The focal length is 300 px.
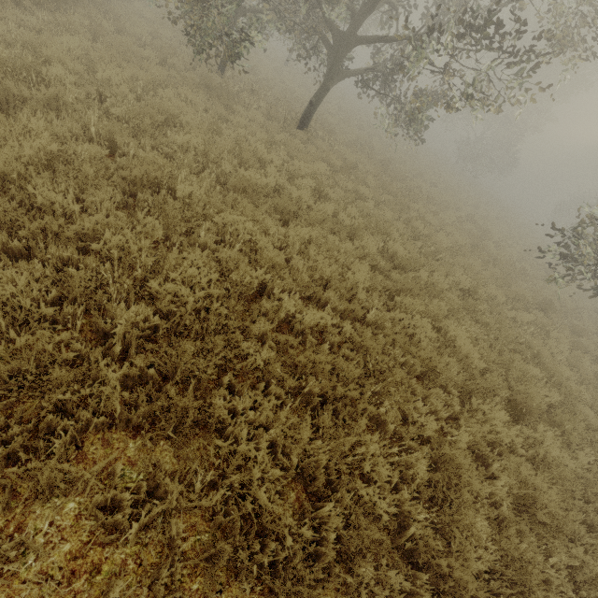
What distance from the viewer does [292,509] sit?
2936 mm

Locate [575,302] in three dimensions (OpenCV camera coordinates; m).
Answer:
(12.98, 0.15, 14.05)

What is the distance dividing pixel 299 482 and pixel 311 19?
13587 mm

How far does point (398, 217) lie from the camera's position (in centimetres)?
1079

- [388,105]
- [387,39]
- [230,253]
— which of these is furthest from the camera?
[388,105]

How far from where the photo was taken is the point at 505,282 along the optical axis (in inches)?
437

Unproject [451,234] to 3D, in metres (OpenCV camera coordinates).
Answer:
(6.31, -2.64, 12.34)

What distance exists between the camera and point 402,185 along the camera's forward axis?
14.1 metres

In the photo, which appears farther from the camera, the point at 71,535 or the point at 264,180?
the point at 264,180

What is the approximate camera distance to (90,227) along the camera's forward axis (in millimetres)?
3650

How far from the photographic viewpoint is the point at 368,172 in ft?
40.8

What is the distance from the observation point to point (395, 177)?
45.1 feet

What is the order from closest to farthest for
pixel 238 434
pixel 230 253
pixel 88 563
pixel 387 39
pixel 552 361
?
pixel 88 563 → pixel 238 434 → pixel 230 253 → pixel 552 361 → pixel 387 39

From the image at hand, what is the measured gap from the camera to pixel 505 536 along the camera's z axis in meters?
3.47

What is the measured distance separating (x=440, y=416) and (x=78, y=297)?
5.06m

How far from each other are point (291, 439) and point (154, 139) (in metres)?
6.51

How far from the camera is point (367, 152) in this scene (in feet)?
51.5

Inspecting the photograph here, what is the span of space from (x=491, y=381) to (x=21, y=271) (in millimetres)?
6839

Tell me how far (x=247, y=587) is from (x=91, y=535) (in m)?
1.25

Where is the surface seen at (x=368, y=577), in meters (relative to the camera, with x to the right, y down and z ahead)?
(0.62, 2.49, 2.67)

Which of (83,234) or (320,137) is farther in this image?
(320,137)

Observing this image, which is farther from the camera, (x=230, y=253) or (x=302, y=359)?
(x=230, y=253)
